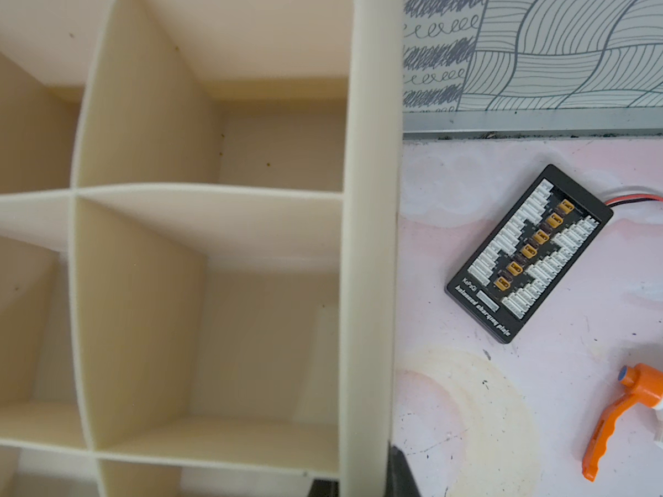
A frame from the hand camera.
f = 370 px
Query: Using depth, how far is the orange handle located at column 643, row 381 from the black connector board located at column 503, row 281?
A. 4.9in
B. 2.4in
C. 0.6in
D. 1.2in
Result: A
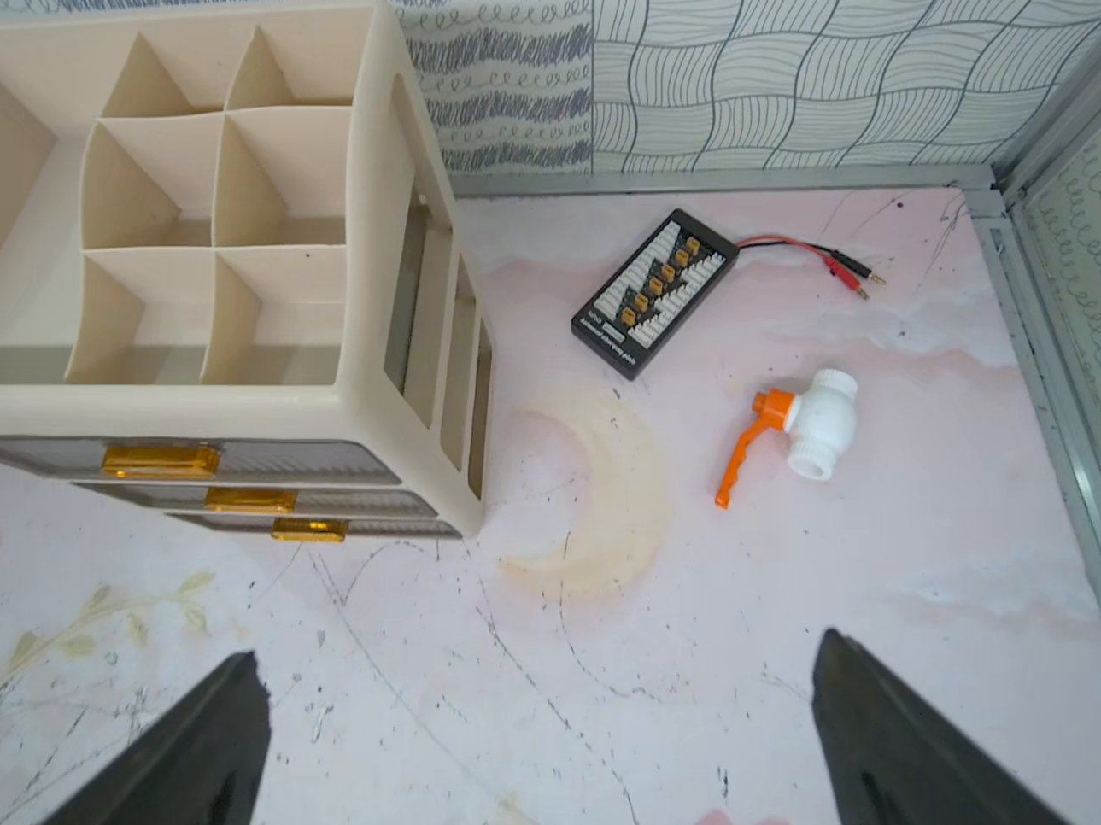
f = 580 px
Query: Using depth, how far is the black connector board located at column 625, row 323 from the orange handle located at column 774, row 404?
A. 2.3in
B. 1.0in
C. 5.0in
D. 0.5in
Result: C
